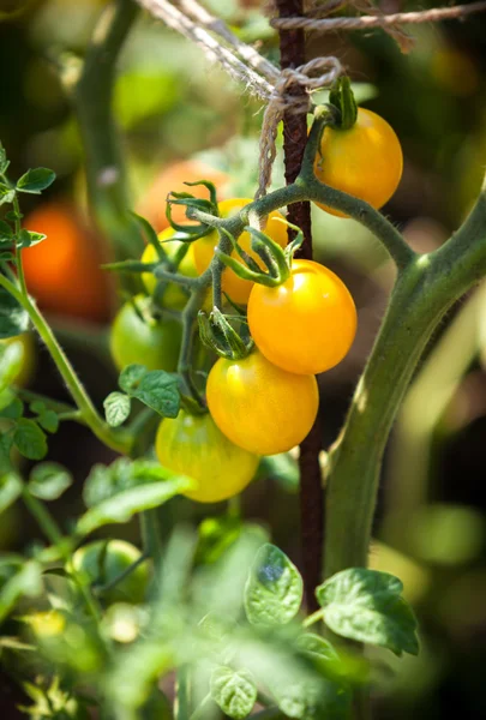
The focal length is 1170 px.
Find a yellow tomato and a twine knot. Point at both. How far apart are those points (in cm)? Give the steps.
Yellow tomato: pixel (262, 403), depth: about 27.1 cm
Twine knot: pixel (293, 103), depth: about 27.3 cm
Difference across the image: about 7.0 cm
Depth difference = 27.3 - 27.1 = 0.2 cm
Total distance = sqrt(difference across the image^2 + depth difference^2) = sqrt(7.0^2 + 0.2^2) = 7.0 cm
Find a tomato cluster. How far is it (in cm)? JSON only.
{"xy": [274, 322], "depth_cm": 26.0}
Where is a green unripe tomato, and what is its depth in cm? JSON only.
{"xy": [113, 567], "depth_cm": 36.3}
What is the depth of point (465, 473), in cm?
54.3
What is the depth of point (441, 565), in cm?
49.1
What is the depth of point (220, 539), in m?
0.364
